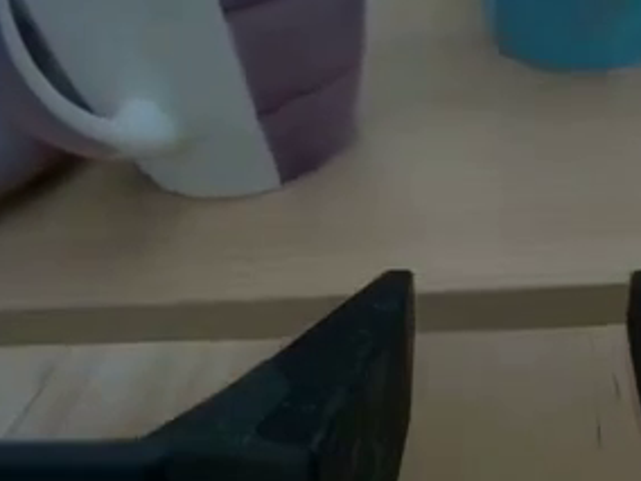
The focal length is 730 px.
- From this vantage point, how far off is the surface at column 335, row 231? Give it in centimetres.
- Estimated at 17.4 centimetres.
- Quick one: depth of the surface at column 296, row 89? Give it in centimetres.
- The depth is 17.3 centimetres.
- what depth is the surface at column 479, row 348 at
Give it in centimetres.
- Approximately 32.5 centimetres.
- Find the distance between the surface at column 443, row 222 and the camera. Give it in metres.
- Roughly 0.168 metres.
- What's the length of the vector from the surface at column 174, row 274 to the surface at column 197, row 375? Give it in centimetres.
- My estimate is 18.6 centimetres.
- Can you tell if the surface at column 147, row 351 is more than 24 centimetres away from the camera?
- yes
